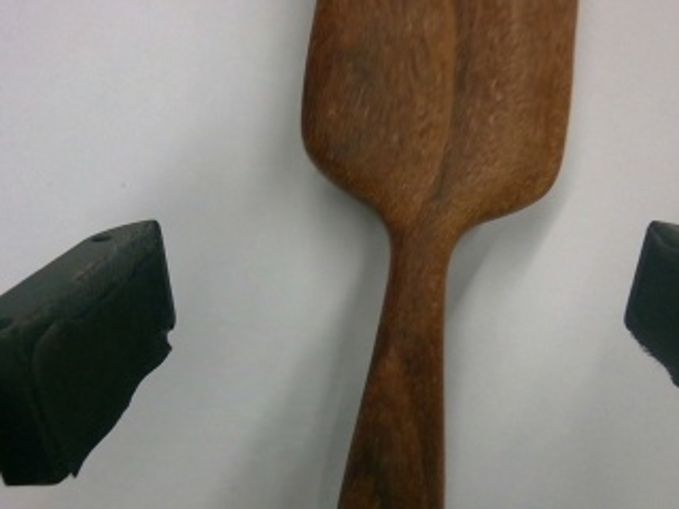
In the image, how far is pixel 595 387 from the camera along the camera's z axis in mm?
151

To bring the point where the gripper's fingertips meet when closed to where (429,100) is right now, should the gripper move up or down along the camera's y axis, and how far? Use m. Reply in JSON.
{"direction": "up", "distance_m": 0.039}

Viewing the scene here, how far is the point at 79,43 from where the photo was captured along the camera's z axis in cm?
17.9

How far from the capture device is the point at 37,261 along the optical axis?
16.0 cm

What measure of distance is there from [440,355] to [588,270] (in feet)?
0.242

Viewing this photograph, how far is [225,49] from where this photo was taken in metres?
0.179

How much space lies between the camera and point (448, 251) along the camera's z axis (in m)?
0.132

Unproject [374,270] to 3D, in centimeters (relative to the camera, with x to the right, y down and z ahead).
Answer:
(1.2, 0.6, 16.0)

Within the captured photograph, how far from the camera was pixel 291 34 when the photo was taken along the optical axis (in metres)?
0.181

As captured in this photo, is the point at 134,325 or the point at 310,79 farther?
the point at 310,79

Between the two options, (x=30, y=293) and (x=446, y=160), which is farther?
(x=446, y=160)

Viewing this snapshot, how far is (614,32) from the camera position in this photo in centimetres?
18.3

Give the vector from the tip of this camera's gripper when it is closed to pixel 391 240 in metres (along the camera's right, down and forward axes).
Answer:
(0.004, 0.001, 0.028)

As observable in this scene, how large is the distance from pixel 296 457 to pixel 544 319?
9.5 centimetres

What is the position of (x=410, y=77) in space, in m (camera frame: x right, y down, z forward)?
(0.021, -0.051, 0.131)

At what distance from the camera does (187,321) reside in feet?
0.511

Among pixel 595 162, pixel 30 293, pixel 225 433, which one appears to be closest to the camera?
pixel 30 293

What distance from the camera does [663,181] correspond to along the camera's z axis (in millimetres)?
168

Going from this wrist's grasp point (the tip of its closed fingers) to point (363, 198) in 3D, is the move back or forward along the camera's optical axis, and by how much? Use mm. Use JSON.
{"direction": "forward", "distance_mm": 29}

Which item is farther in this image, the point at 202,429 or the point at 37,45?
the point at 37,45

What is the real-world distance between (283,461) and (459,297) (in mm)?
78

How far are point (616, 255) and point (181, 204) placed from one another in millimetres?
157

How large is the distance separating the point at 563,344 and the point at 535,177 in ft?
0.204

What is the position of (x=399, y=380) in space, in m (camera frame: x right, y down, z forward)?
(0.017, 0.034, 0.124)

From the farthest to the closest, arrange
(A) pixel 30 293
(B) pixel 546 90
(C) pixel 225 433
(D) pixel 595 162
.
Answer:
(D) pixel 595 162 → (C) pixel 225 433 → (B) pixel 546 90 → (A) pixel 30 293

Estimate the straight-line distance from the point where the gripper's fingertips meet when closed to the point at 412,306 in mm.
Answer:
30

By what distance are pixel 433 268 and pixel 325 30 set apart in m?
0.081
